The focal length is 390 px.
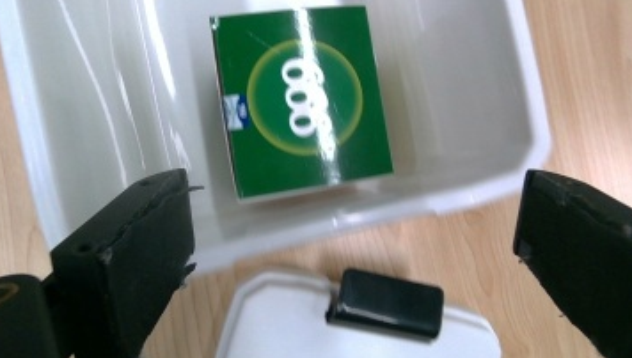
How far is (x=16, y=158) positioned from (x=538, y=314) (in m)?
0.366

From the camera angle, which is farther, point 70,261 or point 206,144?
point 206,144

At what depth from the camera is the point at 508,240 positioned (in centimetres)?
28.1

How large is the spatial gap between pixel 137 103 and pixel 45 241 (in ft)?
0.327

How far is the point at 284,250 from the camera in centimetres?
25.7

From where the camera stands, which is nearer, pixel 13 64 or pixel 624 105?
pixel 13 64

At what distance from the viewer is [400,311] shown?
0.228 meters

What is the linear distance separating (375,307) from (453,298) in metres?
0.079

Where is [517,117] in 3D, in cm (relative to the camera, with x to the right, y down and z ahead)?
(14.0, -4.3, 26.4)

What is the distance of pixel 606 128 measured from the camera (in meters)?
0.296

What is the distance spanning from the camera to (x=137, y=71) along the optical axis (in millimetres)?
245

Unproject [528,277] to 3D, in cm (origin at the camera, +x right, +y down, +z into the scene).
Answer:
(15.6, 7.2, 28.2)

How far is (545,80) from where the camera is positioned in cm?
28.8

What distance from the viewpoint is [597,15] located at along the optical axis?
0.297 metres

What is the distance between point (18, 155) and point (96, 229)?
0.722 ft

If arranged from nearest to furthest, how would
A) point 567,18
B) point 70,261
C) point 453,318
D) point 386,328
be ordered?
point 70,261
point 386,328
point 453,318
point 567,18

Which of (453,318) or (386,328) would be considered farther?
(453,318)

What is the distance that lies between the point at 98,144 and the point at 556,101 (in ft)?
1.069

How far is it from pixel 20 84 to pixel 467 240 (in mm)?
309

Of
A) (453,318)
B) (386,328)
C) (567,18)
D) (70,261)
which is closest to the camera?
(70,261)

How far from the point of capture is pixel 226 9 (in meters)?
0.252

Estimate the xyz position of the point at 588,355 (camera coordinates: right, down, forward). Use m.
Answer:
(0.205, 0.133, 0.288)

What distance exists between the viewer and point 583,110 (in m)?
0.293
